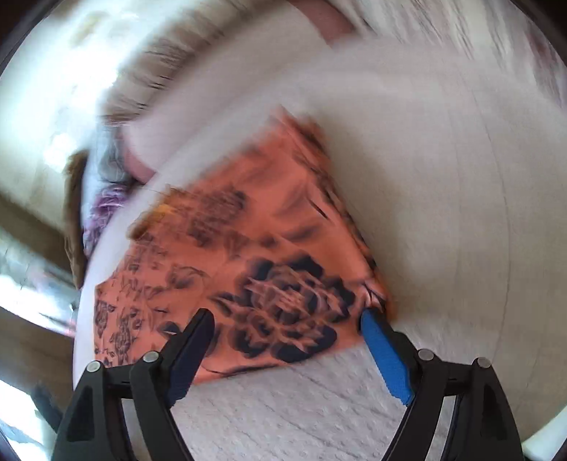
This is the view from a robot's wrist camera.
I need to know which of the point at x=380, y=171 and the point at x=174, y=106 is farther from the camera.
The point at x=174, y=106.
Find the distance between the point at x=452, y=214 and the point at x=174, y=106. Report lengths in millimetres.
About 660 mm.
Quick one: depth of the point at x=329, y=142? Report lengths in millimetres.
About 218 mm.
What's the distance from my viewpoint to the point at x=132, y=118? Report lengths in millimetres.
About 484 mm.
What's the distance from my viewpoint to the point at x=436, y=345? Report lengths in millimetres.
About 88 mm.
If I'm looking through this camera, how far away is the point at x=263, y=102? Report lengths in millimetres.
About 393 mm.
